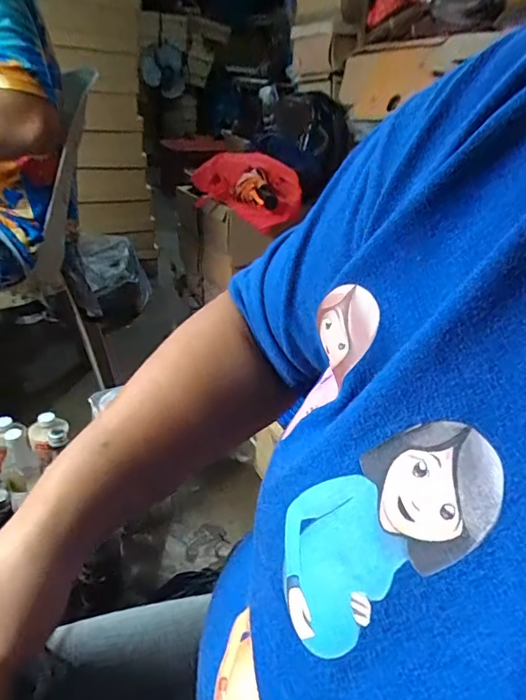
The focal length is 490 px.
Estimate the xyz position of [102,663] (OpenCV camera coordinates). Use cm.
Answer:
(-9.9, 19.3, 30.3)

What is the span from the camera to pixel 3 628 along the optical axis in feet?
0.762

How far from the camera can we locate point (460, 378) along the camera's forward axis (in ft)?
0.540

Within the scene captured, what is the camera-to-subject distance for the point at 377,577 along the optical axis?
15.9cm

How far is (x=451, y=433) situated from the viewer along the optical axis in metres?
0.162

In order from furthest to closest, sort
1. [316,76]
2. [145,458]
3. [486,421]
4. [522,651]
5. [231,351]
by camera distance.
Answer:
[316,76] → [231,351] → [145,458] → [486,421] → [522,651]

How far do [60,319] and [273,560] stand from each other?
1569mm

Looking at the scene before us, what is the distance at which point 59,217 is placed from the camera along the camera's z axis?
0.921m

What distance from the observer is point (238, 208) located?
1.070 metres

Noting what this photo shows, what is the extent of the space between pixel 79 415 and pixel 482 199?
48.03 inches

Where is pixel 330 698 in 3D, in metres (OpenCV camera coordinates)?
(0.022, 0.111, 0.157)

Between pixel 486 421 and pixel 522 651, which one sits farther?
pixel 486 421

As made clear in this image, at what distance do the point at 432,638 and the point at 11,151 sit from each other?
33.89 inches

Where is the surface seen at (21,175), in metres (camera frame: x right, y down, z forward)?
(-0.424, -0.306, 0.862)

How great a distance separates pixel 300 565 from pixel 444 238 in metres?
0.134

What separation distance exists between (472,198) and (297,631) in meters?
0.168

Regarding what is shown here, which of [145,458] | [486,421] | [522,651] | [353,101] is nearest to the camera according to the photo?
[522,651]

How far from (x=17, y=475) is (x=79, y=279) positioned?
436 millimetres

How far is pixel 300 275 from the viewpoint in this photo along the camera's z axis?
11.03 inches

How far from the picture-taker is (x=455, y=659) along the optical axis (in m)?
0.138

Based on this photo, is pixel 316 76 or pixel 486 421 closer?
pixel 486 421

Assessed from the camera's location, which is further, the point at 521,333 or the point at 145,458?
the point at 145,458

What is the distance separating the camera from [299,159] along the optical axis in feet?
3.830
